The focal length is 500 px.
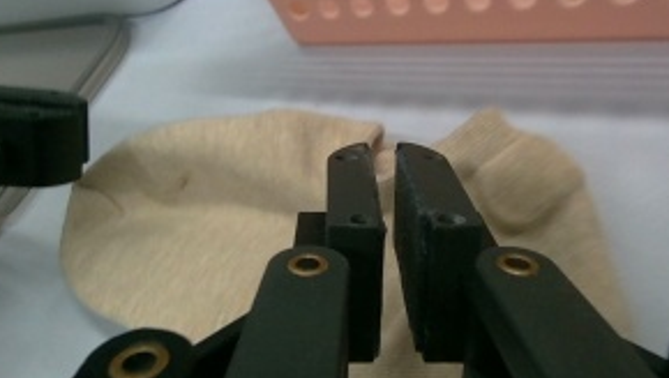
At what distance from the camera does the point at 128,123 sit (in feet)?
0.793

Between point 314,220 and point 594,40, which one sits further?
point 594,40

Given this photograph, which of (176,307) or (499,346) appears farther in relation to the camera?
(176,307)

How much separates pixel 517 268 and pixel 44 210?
0.716 ft

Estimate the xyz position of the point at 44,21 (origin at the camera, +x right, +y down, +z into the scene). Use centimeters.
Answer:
(-19.5, -11.3, 33.2)

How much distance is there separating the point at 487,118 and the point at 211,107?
12.7cm

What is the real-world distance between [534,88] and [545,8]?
0.027 meters

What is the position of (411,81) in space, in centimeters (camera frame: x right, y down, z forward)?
(3.0, -4.1, 19.0)

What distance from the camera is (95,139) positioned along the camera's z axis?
9.61 inches

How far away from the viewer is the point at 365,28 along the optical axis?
20.0cm

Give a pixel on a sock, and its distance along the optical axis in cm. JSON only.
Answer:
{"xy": [201, 217], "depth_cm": 17.6}

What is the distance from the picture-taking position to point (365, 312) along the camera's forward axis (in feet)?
0.266

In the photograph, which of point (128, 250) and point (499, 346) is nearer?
point (499, 346)

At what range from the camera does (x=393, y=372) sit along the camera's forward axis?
109 mm

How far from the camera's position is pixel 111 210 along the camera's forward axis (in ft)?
0.595

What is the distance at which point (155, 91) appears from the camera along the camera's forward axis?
0.820 ft

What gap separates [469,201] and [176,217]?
0.406 feet

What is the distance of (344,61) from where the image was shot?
0.691ft
